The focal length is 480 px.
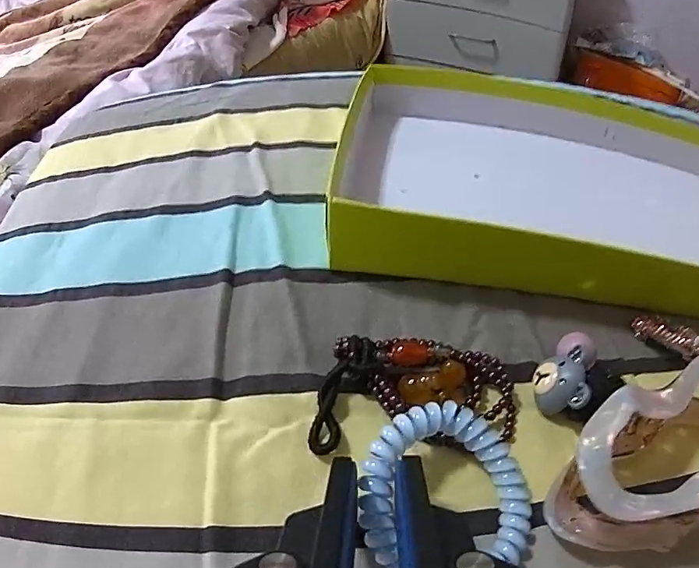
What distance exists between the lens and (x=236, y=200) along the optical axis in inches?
8.89

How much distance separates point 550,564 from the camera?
0.370ft

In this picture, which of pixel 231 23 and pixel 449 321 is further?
pixel 231 23

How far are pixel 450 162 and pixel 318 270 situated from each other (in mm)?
105

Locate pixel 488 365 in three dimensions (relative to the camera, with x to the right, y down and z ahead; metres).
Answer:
(0.046, 0.027, 0.154)

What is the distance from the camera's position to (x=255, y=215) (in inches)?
8.54

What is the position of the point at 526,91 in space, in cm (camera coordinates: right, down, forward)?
(10.6, -12.2, 26.5)

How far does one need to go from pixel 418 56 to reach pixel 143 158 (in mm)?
880

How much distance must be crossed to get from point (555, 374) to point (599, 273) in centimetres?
5.3

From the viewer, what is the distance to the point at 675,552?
0.360 feet

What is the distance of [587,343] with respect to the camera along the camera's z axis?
154 millimetres

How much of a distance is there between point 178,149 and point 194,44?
1.239 feet

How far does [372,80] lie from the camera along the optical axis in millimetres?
272

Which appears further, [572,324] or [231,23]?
[231,23]

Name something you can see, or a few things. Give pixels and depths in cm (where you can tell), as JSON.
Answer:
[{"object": "pink sparkly clip", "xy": [668, 336], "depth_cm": 16.4}, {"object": "empty lime green box", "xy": [576, 255], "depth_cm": 16.4}, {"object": "white nightstand", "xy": [481, 6], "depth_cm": 84.0}, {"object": "light blue spiral hair tie", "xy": [504, 474]}, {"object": "dark bead bracelet", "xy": [426, 375]}, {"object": "grey mouse clip", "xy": [567, 384], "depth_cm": 13.9}]

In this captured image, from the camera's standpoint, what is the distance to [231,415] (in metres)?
0.147

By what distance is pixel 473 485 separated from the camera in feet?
0.431

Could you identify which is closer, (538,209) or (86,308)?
(86,308)
